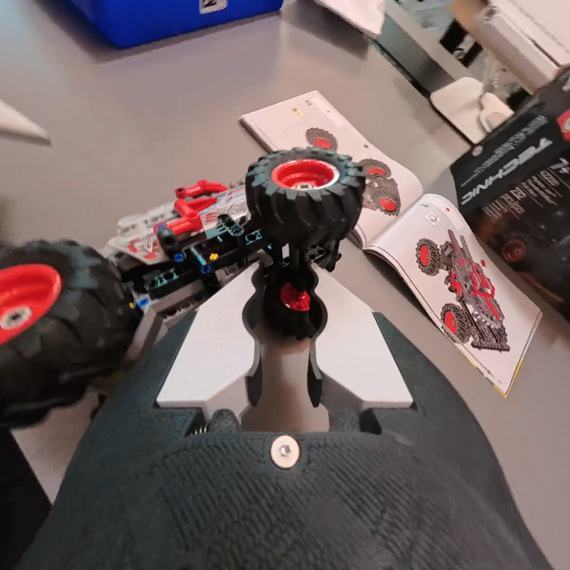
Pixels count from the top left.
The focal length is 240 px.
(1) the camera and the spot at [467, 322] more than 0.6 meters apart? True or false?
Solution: False.
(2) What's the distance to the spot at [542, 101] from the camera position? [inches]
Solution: 9.2 inches.
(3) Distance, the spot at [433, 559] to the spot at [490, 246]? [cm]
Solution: 35.3 centimeters.
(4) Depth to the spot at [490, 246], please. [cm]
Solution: 29.2 centimeters.
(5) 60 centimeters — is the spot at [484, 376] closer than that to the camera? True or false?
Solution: True.
